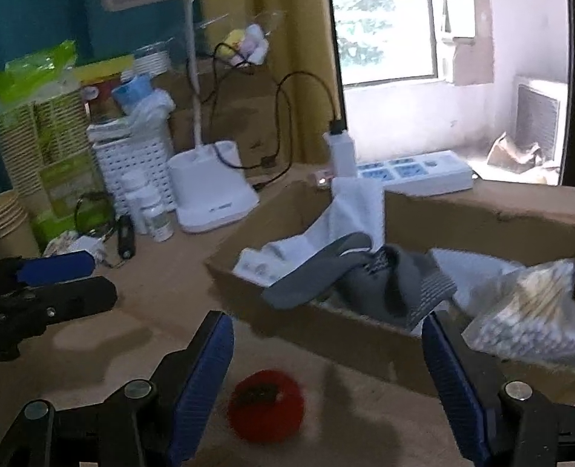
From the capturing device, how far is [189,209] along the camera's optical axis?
18.30 inches

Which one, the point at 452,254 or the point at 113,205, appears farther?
the point at 113,205

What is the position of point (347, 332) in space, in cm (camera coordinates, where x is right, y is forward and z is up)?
(3.3, 20.6, -5.6)

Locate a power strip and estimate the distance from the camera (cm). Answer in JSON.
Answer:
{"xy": [412, 173], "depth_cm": 42.1}

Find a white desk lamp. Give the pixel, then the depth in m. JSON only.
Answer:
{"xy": [212, 190], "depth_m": 0.466}

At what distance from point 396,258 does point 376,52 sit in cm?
225.8

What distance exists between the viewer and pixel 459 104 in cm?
218.2

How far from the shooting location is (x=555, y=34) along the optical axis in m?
1.684

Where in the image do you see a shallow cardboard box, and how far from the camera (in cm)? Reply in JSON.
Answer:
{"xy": [381, 342], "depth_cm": 19.2}

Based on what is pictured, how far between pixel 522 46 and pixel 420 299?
251.4 cm

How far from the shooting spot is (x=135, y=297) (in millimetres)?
350

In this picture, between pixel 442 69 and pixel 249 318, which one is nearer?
pixel 249 318

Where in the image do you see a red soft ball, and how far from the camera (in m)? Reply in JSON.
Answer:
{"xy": [266, 407], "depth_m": 0.197}

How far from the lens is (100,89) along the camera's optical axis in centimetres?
41.4

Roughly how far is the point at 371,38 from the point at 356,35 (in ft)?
0.336

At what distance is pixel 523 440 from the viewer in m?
0.054

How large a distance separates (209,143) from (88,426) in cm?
44.4

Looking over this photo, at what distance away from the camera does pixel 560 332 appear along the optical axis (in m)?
0.147

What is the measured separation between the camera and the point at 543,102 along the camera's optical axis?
181.9 cm

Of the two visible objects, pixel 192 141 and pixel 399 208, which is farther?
pixel 192 141

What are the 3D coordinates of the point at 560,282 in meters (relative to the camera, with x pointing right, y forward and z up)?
(0.161, 0.178, -0.032)
